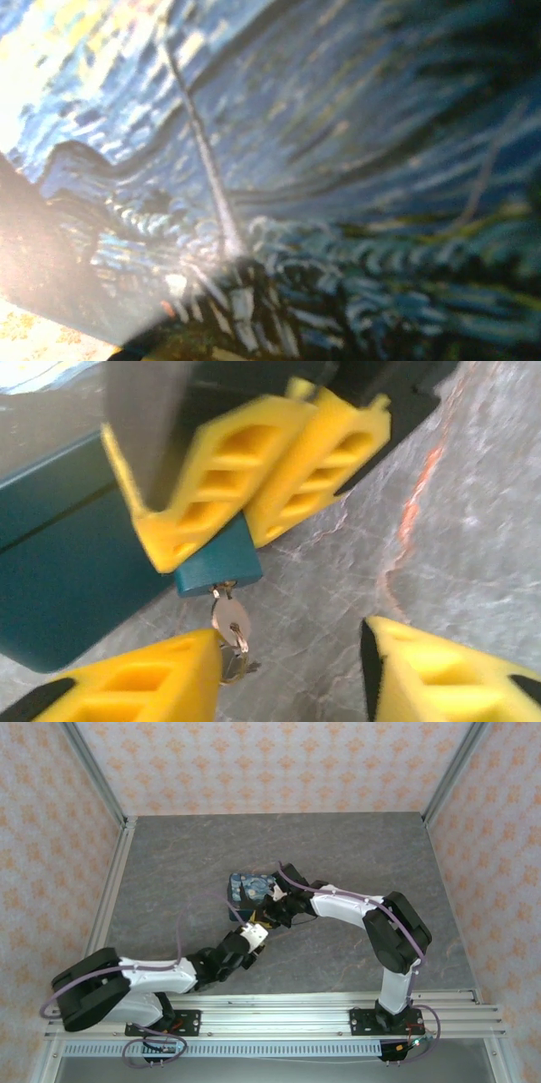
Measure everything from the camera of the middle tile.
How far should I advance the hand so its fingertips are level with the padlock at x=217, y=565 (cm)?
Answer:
Approximately 1.2 centimetres
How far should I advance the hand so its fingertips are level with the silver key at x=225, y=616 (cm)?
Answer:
Approximately 0.6 centimetres
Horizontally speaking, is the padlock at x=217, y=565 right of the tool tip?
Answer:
No
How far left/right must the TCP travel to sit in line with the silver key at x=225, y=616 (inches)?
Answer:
0.7 inches left
